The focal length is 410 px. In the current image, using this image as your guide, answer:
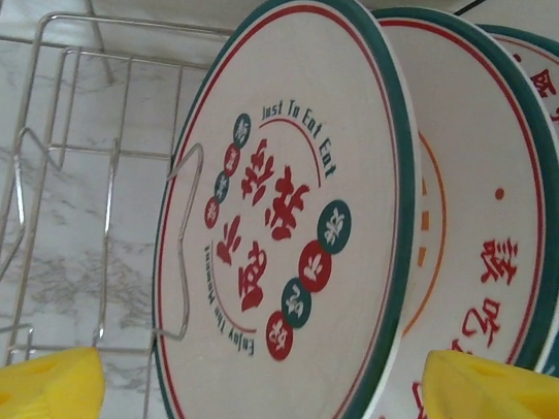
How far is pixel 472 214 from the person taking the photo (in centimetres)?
12.2

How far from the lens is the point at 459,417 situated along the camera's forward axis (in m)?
0.079

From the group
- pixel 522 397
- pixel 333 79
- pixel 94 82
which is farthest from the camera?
pixel 94 82

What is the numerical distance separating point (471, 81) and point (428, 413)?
0.092 metres

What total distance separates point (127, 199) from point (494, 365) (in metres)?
0.219

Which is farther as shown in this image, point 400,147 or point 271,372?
point 271,372

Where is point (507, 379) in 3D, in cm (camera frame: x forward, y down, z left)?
(7.6, 3.1, -4.2)

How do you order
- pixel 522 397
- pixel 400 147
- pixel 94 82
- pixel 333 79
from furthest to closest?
pixel 94 82, pixel 333 79, pixel 400 147, pixel 522 397

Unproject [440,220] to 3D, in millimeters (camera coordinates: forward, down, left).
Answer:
(132, 3, -52)

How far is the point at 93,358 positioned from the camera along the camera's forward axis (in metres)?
0.086

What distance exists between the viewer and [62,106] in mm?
254

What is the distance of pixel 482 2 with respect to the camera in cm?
18.3

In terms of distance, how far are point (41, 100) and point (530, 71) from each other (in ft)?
0.864

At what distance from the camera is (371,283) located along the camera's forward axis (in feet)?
0.319

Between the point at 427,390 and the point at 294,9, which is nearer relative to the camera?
the point at 427,390

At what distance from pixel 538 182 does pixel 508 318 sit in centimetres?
3.5

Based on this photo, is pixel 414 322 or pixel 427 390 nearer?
pixel 427 390

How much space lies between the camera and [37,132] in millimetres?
247

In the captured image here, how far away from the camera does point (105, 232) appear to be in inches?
9.41

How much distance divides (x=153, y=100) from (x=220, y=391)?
19.1 centimetres

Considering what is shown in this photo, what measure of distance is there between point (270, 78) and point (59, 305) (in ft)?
0.586

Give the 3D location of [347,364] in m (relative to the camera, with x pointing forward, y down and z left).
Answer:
(0.100, 0.038, -0.017)

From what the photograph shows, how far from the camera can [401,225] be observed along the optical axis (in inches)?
3.46
